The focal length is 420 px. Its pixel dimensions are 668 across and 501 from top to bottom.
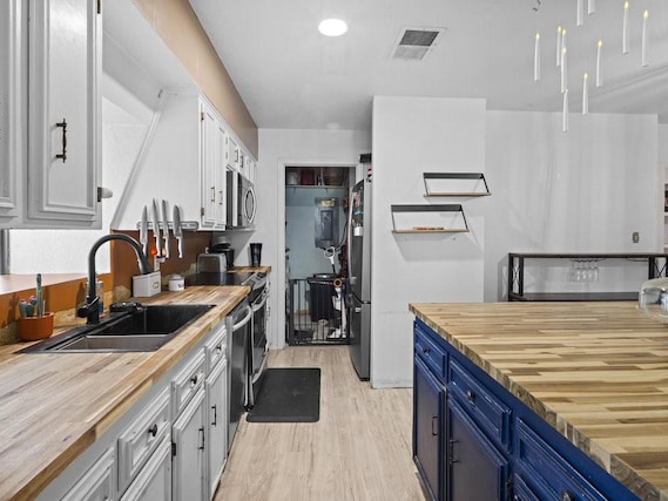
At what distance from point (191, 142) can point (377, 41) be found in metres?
1.39

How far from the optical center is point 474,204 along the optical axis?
3934mm

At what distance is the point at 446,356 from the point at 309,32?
6.96 feet

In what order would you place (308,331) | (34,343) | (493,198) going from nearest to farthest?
(34,343), (493,198), (308,331)

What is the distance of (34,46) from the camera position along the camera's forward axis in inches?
41.1

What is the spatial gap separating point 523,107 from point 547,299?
1.96m

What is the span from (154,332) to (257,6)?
6.25 feet

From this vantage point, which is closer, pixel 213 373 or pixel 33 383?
pixel 33 383

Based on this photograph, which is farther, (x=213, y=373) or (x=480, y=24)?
(x=480, y=24)

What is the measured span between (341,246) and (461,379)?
446cm

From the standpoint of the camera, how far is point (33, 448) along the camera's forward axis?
77 centimetres

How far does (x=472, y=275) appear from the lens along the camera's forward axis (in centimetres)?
392

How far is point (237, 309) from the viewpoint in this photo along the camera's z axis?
8.83 ft

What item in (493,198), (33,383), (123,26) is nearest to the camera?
(33,383)

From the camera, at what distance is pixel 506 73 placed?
11.0 ft

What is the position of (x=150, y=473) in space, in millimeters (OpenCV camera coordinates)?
(-544, 662, 1227)

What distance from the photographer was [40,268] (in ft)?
6.53

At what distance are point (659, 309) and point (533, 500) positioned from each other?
821 millimetres

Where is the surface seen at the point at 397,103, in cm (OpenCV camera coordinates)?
(58, -134, 381)

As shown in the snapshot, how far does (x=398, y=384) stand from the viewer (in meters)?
3.82

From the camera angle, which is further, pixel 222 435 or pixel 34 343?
pixel 222 435

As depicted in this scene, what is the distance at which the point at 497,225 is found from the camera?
4466 millimetres

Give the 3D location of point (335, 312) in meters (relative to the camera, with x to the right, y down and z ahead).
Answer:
(0.01, 0.87, 5.80)
